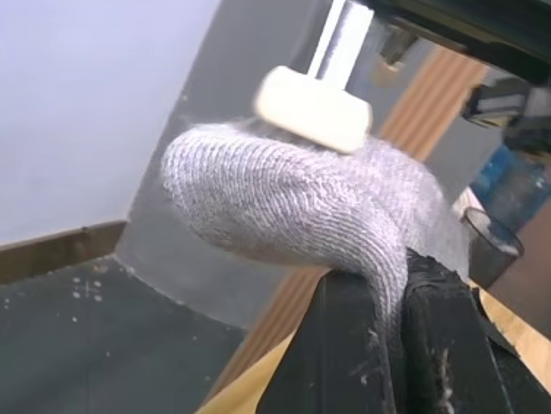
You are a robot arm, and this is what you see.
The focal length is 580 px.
Is distance camera to the surface at column 443, row 234 smaller than 20cm? -> Yes.
Looking at this photo, what's the depth of the surface at column 535, row 76? -> 10.8cm.
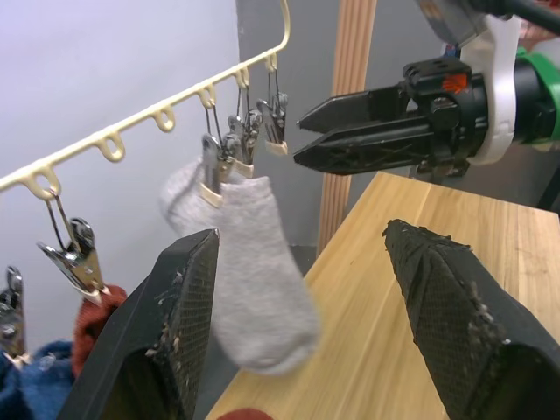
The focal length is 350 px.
Is distance camera to the surface at column 421, row 283 smaller than 10cm? -> Yes.
Looking at this photo, what's the depth of the surface at column 195, row 353? -> 7.3cm.
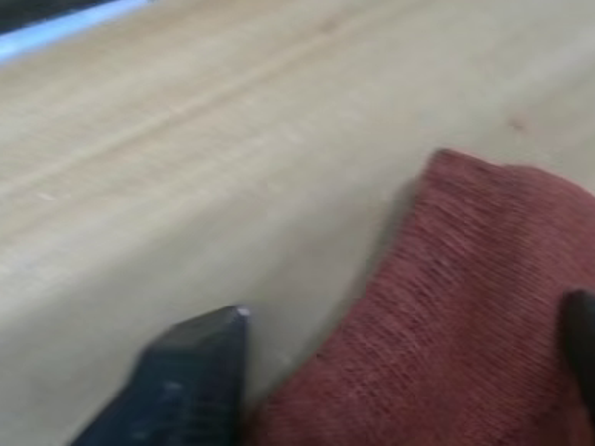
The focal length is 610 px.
Is distance camera to the surface at column 114, row 240 smaller than 20cm? -> Yes.
Looking at this photo, what's the depth of the surface at column 13, row 73? -> 12.7cm.
